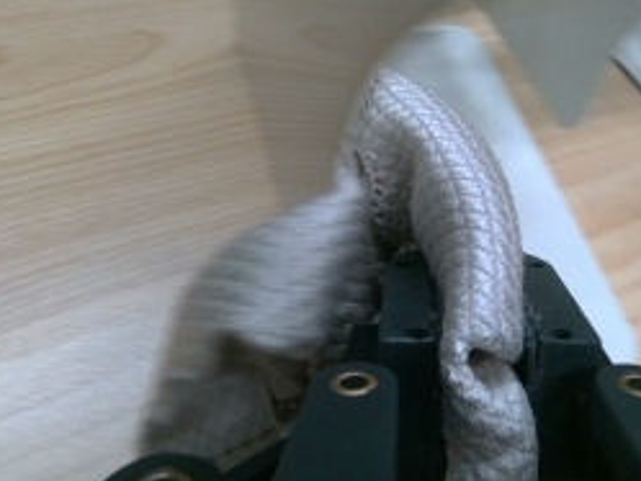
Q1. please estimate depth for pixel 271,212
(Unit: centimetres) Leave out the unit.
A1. 15.6

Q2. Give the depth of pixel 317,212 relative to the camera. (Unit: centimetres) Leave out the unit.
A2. 12.0

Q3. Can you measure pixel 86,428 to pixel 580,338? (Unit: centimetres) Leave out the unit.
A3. 10.2

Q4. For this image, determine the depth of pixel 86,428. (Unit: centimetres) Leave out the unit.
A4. 12.4

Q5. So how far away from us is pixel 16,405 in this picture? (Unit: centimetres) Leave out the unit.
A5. 12.6

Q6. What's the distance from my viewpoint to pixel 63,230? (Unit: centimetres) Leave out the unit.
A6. 14.8

